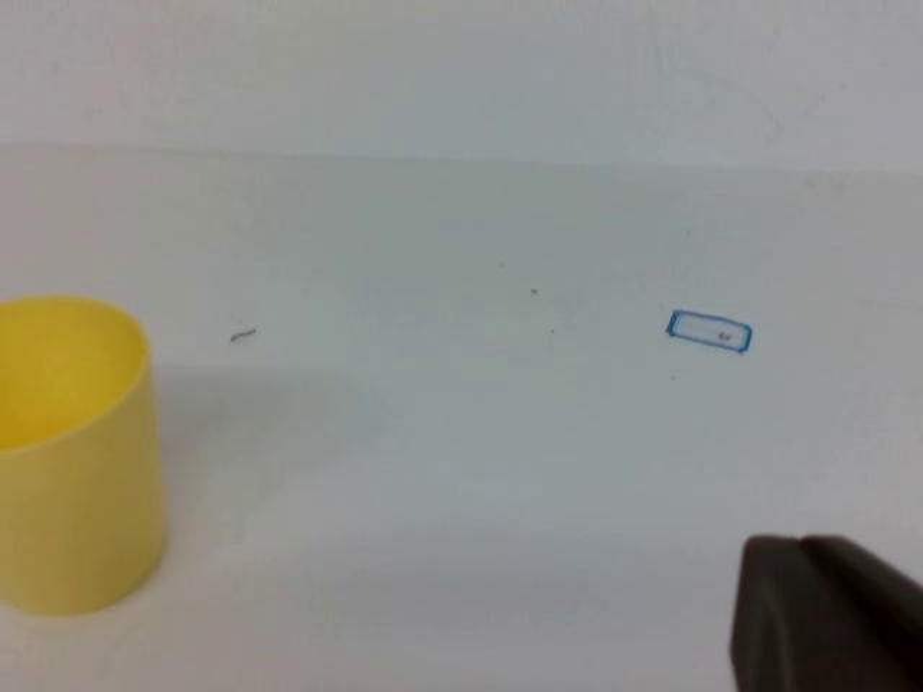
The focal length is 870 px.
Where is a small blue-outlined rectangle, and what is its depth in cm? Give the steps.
Location: (700, 327)
Opposite edges: (669, 320), (750, 339)
Apparent span = sqrt((750 - 669)^2 + (339 - 320)^2) = 83 px
Physical span: about 3.6 cm
Distance from the camera = focal length * physical span / apparent span = 870 * 3.6 / 83 = 37.7 cm
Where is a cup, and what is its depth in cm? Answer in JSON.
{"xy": [81, 486], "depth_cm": 25.5}
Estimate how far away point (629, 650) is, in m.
0.273
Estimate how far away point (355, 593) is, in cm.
28.7
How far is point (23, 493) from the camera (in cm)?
24.7
